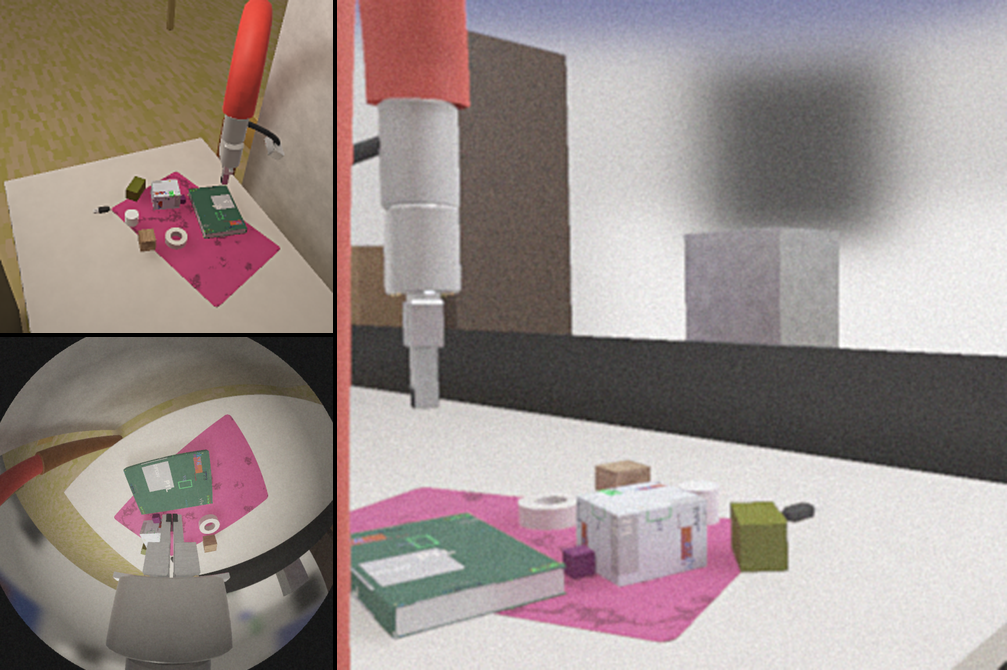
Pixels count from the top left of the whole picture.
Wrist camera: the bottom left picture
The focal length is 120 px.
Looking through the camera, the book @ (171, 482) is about 23 cm away.
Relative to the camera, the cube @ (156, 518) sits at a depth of 29 cm.
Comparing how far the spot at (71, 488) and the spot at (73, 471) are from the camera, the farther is the spot at (73, 471).
